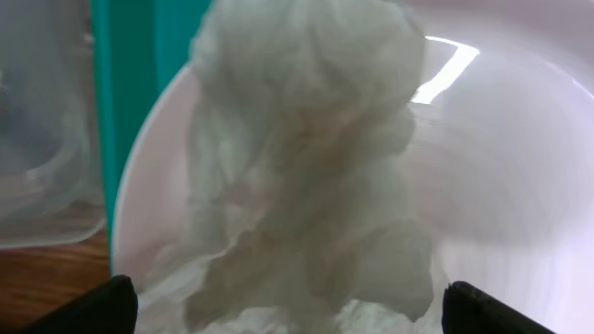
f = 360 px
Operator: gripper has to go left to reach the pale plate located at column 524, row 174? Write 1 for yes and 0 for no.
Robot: 0
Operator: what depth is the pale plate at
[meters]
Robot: approximately 0.114 m
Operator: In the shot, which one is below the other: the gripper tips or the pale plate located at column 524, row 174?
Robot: the gripper tips
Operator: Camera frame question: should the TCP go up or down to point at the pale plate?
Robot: up
